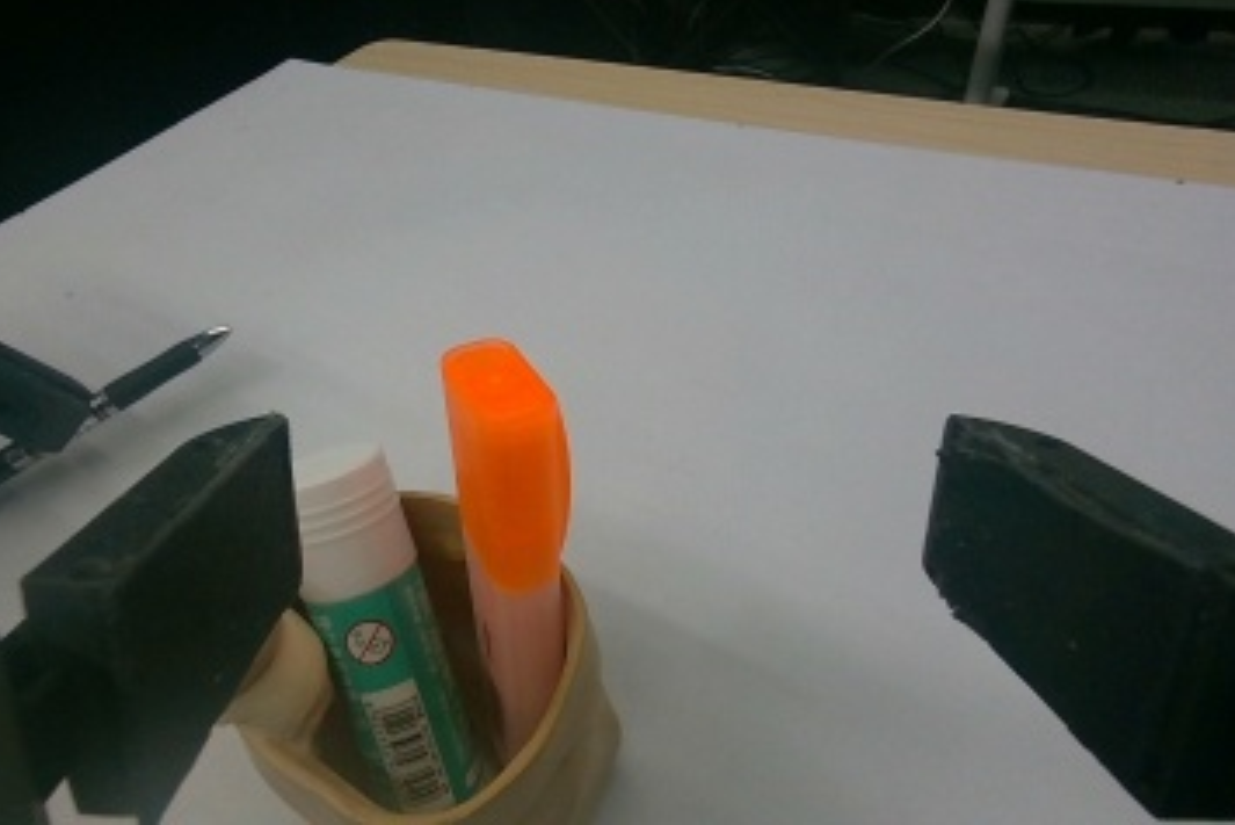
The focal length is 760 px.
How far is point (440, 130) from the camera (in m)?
0.477
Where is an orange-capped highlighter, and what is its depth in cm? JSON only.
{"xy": [509, 440], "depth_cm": 11.8}
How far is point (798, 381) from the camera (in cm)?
28.0
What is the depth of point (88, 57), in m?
1.094
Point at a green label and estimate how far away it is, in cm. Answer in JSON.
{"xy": [377, 628], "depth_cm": 15.3}
